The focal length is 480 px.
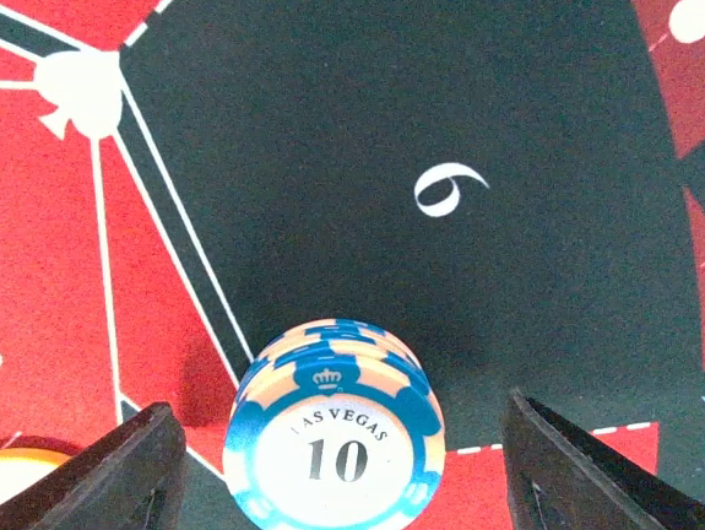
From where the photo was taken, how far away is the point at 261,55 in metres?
0.08

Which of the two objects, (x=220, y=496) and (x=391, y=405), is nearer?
(x=391, y=405)

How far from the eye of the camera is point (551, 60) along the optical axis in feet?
0.28

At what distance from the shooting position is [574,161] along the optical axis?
0.09 m

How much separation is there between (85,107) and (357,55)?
48mm

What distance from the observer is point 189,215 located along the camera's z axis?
0.09 meters

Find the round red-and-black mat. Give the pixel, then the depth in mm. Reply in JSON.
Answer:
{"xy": [437, 75], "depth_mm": 84}

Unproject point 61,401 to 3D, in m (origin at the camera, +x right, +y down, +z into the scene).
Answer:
(-0.060, 0.028, 0.097)

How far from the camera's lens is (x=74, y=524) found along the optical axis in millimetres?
61

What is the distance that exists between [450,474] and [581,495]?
1.64 inches

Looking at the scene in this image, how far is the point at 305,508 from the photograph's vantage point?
0.09 m

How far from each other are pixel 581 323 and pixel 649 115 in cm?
4.1

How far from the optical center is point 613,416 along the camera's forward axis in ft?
0.35

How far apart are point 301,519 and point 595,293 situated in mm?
72

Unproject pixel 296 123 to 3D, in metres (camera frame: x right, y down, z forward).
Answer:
(-0.010, -0.025, 0.085)

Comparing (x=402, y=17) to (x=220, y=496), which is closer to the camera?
(x=402, y=17)

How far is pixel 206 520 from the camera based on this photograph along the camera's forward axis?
0.11 metres
